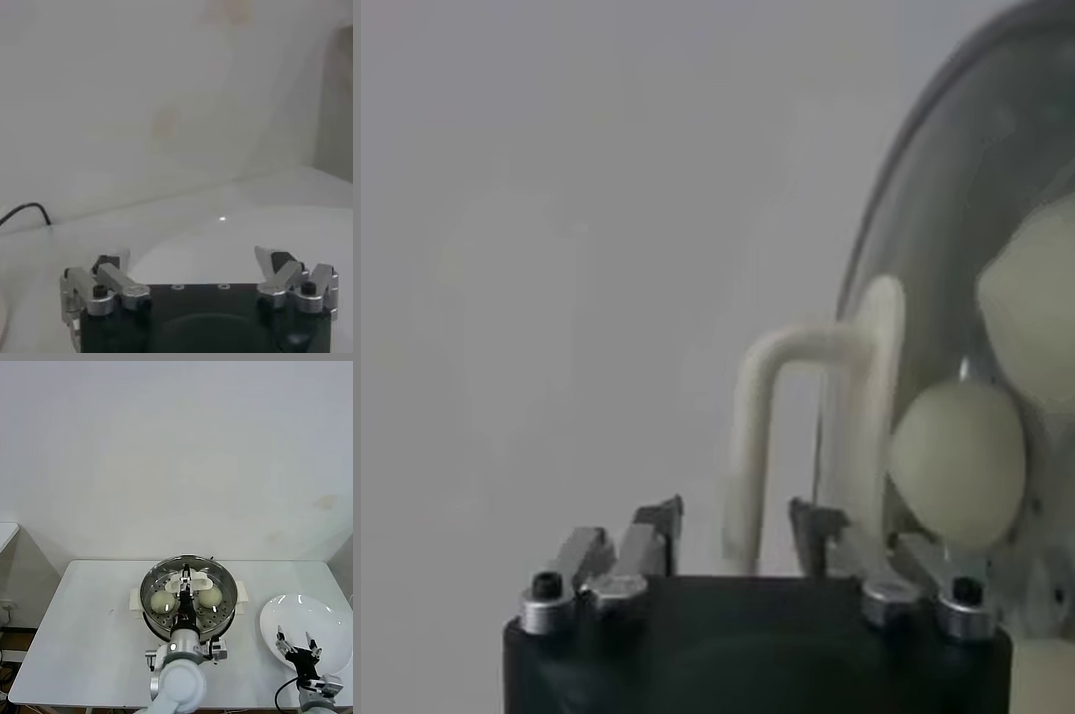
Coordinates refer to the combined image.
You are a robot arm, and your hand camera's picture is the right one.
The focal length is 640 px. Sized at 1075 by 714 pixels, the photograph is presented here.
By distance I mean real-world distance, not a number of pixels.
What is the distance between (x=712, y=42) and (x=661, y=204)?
13.2 centimetres

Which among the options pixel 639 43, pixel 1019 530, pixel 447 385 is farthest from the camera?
pixel 447 385

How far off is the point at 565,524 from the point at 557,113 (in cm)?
34.2

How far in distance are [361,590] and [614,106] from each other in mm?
463

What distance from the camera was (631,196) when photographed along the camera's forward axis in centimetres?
51.1

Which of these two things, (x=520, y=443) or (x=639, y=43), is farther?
(x=520, y=443)

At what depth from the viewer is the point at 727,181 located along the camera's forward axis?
0.514 meters

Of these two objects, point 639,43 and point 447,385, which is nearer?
point 639,43

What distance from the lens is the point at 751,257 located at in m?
0.529

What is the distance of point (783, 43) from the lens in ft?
1.643

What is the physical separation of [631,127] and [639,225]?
7.7 cm

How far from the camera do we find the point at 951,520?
0.296m

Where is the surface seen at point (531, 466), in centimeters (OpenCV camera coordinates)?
(-16.2, 9.4, 54.9)

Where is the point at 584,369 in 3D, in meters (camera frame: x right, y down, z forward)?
(-0.112, 0.010, 0.536)

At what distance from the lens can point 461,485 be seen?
21.56 inches

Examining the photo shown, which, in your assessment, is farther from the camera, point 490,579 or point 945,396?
point 490,579

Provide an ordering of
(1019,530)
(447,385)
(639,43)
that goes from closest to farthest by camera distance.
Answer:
1. (1019,530)
2. (639,43)
3. (447,385)

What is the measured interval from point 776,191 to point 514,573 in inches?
15.60

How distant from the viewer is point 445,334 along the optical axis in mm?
532

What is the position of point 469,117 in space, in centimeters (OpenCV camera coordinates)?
(-20.0, -19.3, 51.0)

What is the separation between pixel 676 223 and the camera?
518 millimetres

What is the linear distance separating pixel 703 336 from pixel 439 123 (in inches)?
10.82

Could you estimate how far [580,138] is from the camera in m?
0.505
